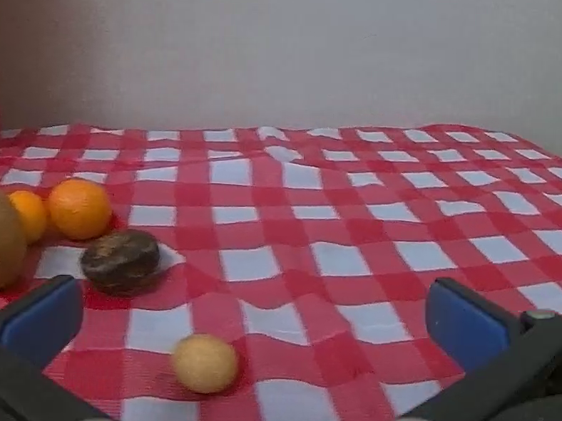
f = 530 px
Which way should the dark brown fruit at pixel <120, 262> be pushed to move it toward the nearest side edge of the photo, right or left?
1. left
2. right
1
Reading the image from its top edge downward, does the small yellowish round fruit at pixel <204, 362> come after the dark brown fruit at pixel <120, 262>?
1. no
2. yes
2
